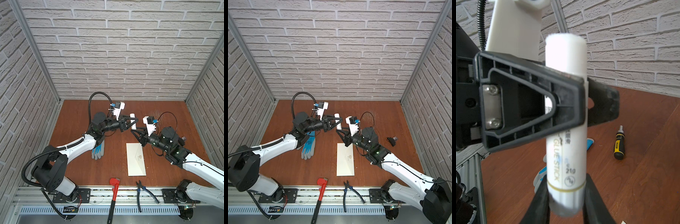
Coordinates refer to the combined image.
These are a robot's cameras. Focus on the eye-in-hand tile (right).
To be in line with the screwdriver at column 619, row 145, the fingertips should slide 0.158 m to the right.
Along where the gripper points, the separation between its tips and the screwdriver at column 619, row 145 is 0.219 m.
